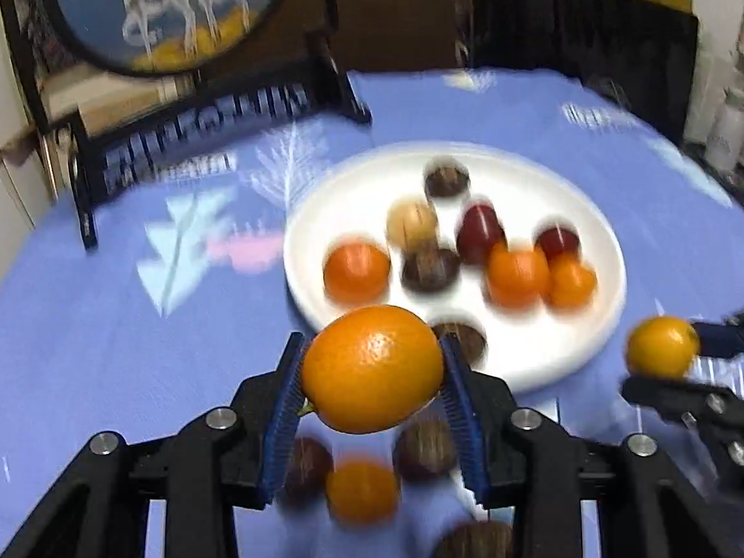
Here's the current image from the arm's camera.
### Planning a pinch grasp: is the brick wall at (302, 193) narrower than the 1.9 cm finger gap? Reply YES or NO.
Not found.

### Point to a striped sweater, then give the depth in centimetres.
Not in frame.

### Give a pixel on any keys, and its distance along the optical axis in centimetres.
Keys not visible.

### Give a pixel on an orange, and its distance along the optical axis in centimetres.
(372, 369), 10 cm

